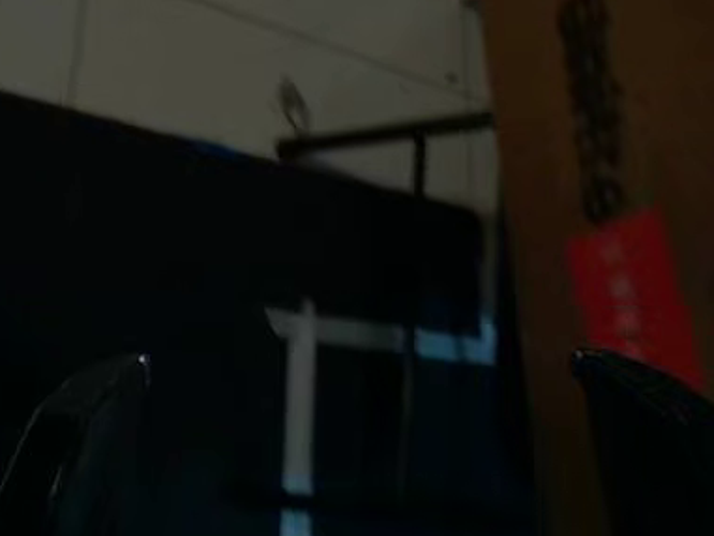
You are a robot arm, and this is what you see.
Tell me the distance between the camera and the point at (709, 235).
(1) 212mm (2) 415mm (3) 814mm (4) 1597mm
(2)
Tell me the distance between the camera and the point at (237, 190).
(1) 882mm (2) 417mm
(1)
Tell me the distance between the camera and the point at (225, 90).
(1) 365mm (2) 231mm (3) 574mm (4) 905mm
(4)
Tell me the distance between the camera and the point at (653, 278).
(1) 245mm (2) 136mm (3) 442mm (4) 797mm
(3)
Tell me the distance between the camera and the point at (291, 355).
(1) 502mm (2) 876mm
(2)
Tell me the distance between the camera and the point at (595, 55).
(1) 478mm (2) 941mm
(1)
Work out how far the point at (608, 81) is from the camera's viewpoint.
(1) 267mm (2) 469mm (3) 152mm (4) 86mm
(2)
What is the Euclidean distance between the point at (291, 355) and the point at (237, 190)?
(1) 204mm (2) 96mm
(1)
